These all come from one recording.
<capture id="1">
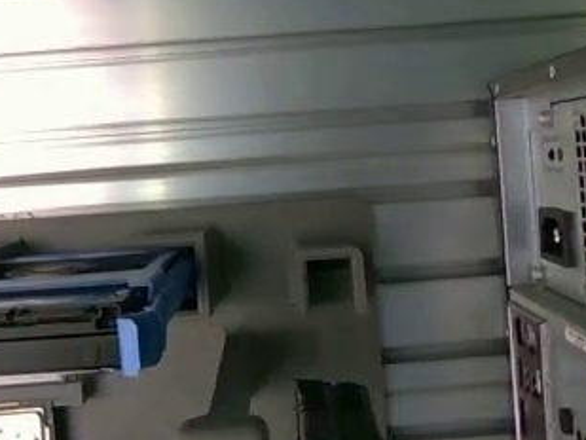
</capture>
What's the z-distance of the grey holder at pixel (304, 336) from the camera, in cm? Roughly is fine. 38 cm.
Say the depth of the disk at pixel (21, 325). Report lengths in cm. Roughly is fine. 22 cm.
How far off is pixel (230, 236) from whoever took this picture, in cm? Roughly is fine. 37 cm.
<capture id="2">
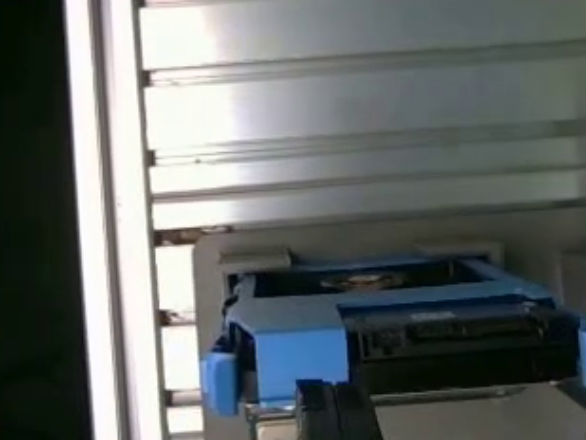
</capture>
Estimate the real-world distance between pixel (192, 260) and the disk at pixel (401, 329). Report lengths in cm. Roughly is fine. 17 cm.
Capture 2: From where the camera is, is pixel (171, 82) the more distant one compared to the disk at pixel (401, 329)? Yes.
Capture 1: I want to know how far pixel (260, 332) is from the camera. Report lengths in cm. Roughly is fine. 38 cm.
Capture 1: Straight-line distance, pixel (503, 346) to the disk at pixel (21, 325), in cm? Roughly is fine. 25 cm.
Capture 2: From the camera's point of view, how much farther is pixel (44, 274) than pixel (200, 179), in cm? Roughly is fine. 83 cm.
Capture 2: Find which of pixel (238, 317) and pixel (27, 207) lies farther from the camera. Pixel (27, 207).
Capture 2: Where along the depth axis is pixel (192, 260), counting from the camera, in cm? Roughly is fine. 37 cm.
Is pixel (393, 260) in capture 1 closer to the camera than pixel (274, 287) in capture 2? No.
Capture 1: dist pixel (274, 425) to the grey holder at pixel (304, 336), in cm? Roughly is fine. 5 cm.
